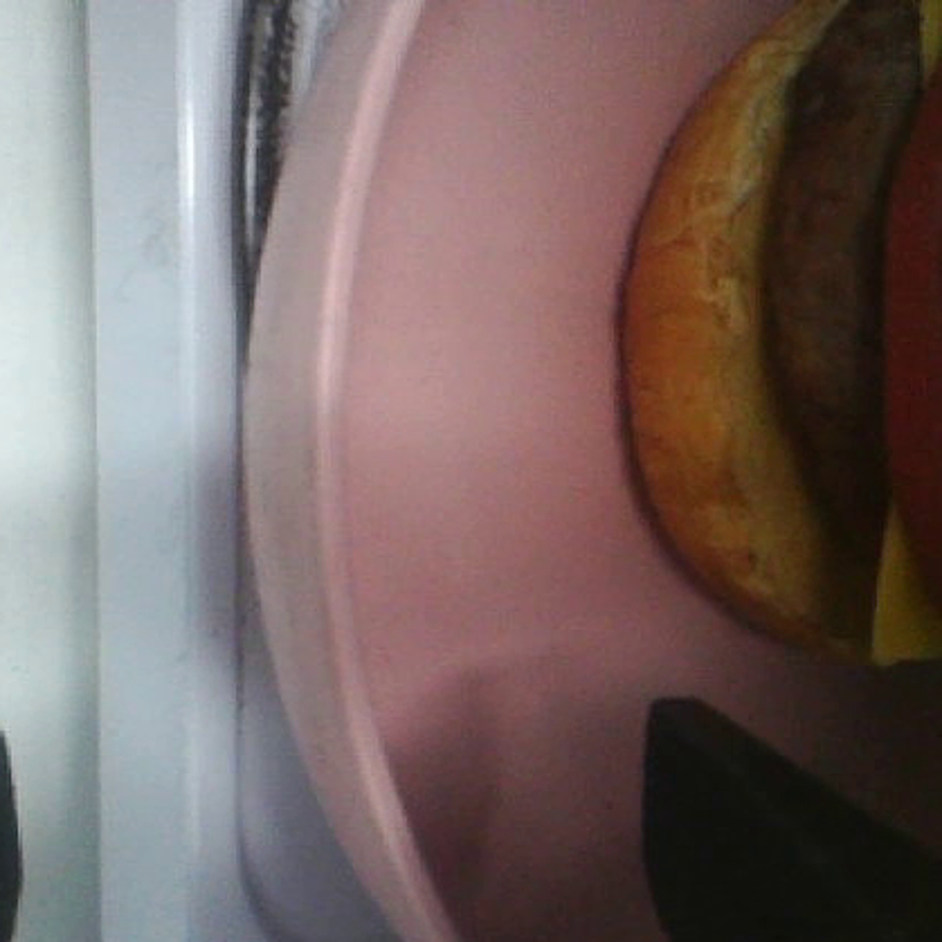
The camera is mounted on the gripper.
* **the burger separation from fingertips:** 8.9 cm
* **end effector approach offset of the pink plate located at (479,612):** 4.5 cm
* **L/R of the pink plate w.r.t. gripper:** right
